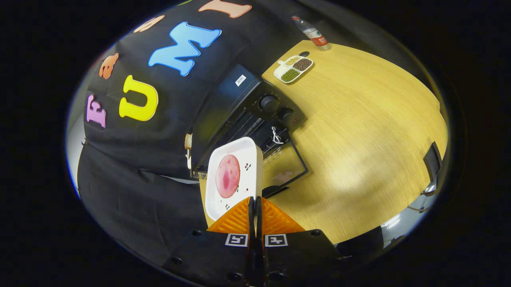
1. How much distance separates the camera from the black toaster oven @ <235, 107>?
It's about 0.241m away.
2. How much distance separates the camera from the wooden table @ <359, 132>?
It's about 0.223m away.
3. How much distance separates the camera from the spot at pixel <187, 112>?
It's about 0.678m away.
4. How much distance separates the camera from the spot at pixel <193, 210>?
It's about 0.732m away.
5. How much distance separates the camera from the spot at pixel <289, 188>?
It's about 0.335m away.
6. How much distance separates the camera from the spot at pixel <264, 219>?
It's about 0.096m away.
